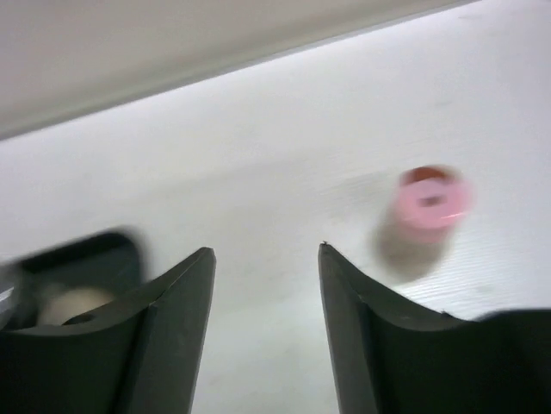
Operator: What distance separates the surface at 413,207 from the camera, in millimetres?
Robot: Approximately 225 millimetres.
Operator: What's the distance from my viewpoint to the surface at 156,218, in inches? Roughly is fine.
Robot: Estimated at 15 inches.
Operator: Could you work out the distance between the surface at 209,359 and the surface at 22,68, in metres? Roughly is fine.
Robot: About 0.43 metres, straight-line.
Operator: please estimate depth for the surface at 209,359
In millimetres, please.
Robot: Maybe 317 millimetres.
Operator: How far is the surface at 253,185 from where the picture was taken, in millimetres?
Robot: 382 millimetres or so.
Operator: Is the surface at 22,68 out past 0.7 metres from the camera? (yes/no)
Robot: no
